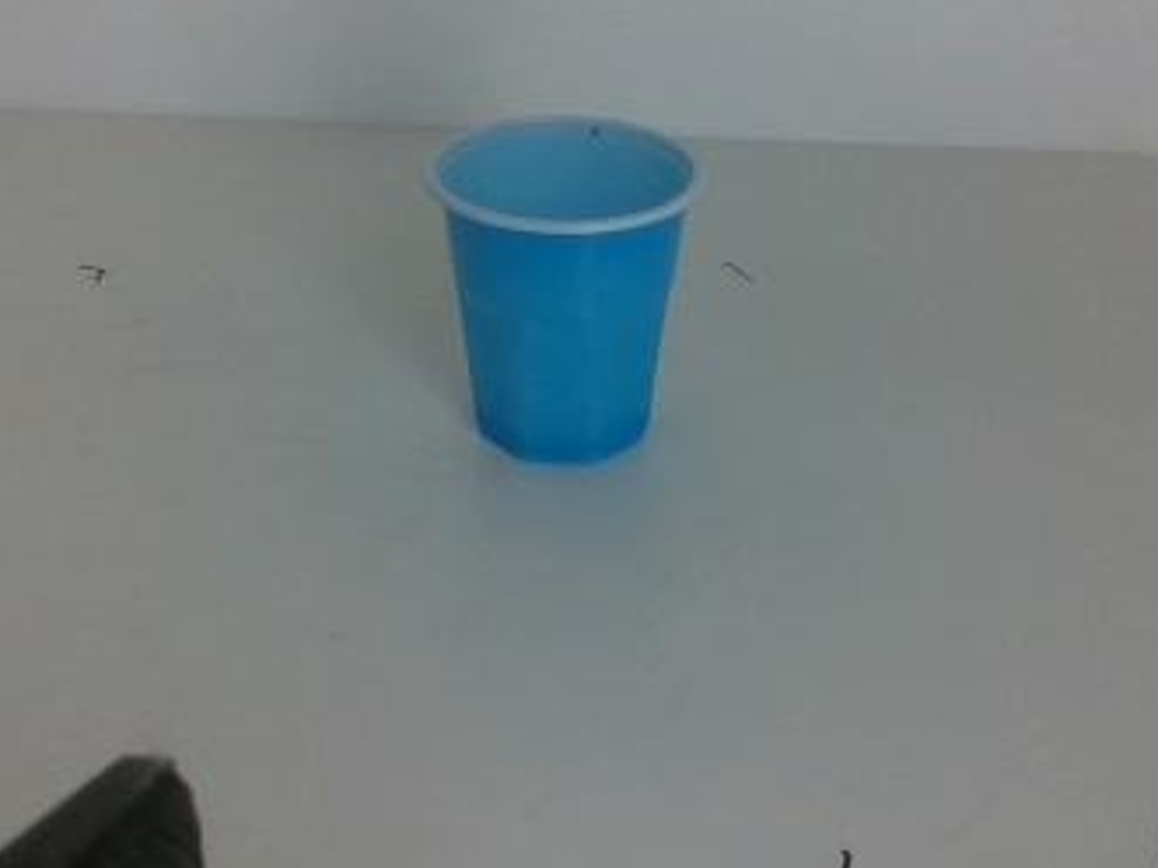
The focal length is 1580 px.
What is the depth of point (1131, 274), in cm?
56.0
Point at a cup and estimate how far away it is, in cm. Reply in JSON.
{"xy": [565, 288], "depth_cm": 39.1}
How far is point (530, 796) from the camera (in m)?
0.331
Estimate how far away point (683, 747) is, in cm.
34.6
